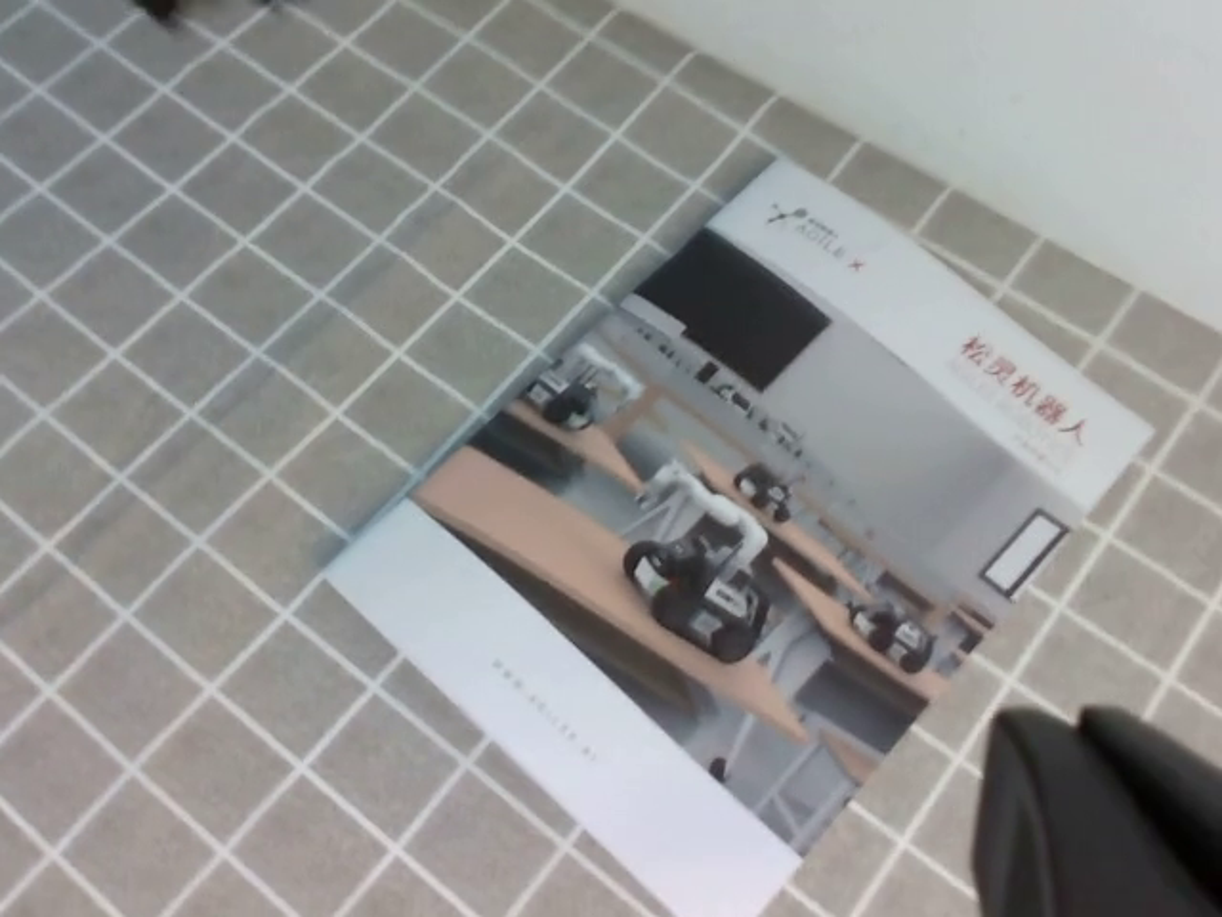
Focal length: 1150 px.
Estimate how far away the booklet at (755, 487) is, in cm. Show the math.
Real size ≈ 28.4 cm
Edges: (523, 767), (942, 263)
Size in pixels = √((942 - 523)² + (767 - 263)²) = 655 px
Depth = focal length · real size / size in pixels = 1150 · 28.4 / 655 = 49.9 cm
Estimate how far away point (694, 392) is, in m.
0.490
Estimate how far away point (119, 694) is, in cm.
44.4
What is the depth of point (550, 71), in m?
0.547
